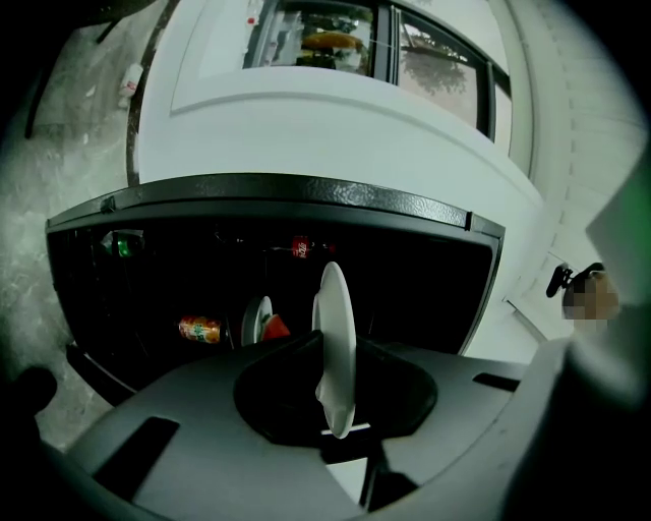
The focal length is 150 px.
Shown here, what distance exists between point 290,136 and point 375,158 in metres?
0.252

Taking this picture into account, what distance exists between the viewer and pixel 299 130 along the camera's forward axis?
1.134 feet

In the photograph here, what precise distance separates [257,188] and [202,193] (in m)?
0.043

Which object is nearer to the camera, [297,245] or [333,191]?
[333,191]

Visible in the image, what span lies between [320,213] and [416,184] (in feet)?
1.654

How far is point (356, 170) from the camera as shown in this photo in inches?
16.17

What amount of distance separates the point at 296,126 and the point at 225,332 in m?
0.556

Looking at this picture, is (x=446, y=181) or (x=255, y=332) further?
(x=446, y=181)

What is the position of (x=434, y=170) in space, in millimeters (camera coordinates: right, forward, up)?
(369, 432, 307)

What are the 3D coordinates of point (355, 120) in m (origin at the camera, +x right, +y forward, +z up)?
(0.075, 0.347, 0.390)

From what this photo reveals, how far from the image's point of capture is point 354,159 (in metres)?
0.396

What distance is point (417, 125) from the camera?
0.365m

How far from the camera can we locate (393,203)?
0.114 meters

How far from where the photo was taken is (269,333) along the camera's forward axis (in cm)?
28.0

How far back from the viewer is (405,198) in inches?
4.49

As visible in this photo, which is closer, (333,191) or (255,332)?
(333,191)

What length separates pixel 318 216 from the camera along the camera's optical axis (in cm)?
10.7

